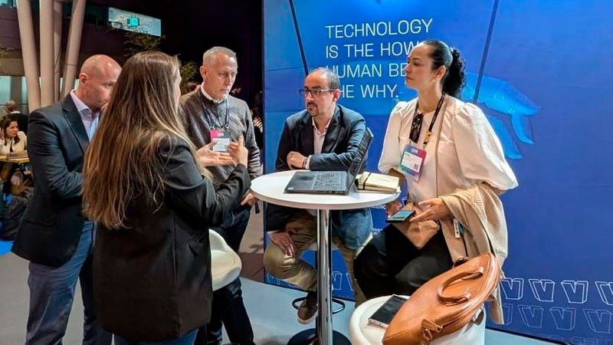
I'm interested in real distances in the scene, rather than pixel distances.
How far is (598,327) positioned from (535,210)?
0.66 m

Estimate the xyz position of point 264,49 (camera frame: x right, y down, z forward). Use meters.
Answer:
(-0.26, -0.77, 2.94)

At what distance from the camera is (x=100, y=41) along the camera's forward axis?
1059 centimetres

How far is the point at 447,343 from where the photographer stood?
45.8 inches

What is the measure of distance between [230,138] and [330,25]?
114 cm

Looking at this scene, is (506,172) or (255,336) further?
(255,336)

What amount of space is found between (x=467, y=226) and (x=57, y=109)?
5.27ft

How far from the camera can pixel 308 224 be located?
2.32 m

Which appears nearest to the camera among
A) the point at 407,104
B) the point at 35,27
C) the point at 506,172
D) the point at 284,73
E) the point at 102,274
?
the point at 102,274

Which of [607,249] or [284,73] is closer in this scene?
[607,249]

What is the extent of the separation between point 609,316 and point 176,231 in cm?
220

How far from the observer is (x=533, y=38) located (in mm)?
2301

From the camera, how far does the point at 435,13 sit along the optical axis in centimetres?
249

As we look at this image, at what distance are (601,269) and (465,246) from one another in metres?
1.07

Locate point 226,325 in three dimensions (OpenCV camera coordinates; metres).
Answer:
(-0.38, 0.73, 2.24)

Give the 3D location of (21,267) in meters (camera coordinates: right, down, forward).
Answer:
(-2.23, 0.74, 3.65)

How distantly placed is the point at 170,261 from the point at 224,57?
1309mm

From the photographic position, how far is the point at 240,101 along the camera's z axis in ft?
8.41

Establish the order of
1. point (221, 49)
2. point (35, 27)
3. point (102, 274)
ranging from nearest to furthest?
point (102, 274) → point (221, 49) → point (35, 27)

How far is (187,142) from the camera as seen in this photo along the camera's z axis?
1329mm

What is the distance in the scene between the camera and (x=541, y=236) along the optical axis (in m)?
2.41

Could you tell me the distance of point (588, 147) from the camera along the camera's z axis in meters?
2.27

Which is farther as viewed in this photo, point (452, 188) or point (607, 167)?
point (607, 167)
